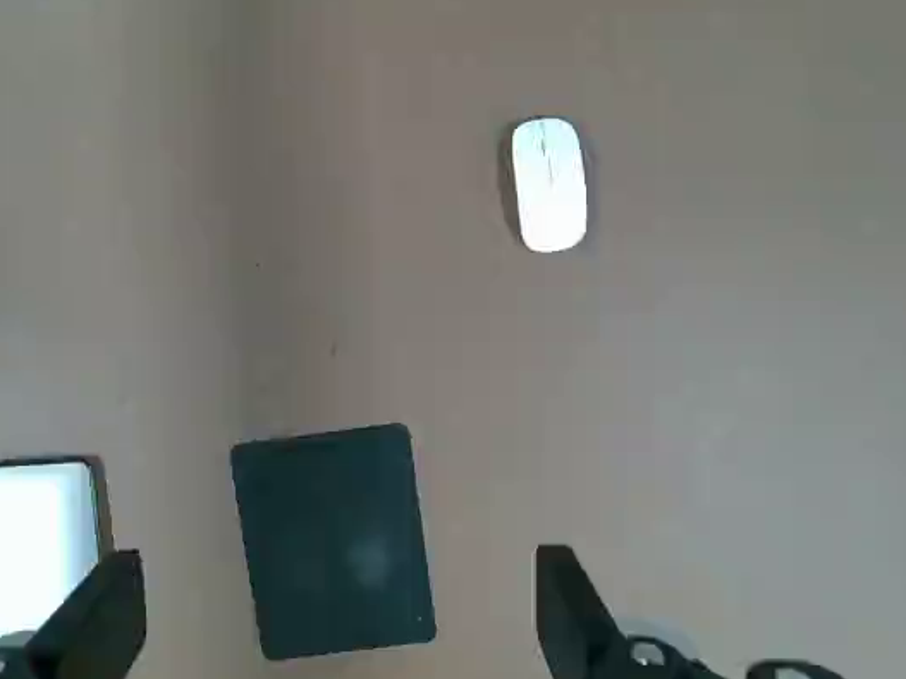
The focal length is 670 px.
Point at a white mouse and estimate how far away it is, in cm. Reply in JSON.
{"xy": [545, 152], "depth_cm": 55.3}
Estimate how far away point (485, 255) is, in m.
0.580
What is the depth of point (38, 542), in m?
0.602
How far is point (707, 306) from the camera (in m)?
0.579
